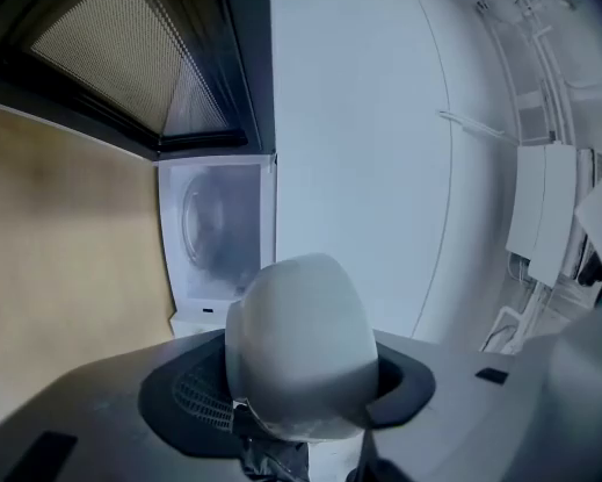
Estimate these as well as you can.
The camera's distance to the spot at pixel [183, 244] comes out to 30.8 cm.
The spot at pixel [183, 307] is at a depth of 32.4 cm.
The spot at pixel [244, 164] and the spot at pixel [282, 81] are 72.6 cm apart.
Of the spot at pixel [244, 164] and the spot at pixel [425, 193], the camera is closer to the spot at pixel [244, 164].
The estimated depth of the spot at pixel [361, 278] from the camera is 99.3 cm.
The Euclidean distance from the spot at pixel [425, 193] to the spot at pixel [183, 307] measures 123.0 cm.
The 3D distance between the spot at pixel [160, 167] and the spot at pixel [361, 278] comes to 102.3 cm.
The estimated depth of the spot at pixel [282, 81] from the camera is 66.1 cm.
